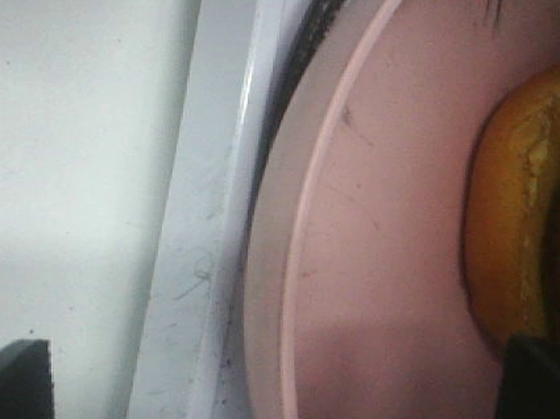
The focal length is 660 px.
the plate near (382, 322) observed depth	191 mm.
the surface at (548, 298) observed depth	189 mm.
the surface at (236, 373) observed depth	167 mm.
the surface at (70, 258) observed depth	185 mm.
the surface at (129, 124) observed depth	191 mm.
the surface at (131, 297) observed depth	198 mm.
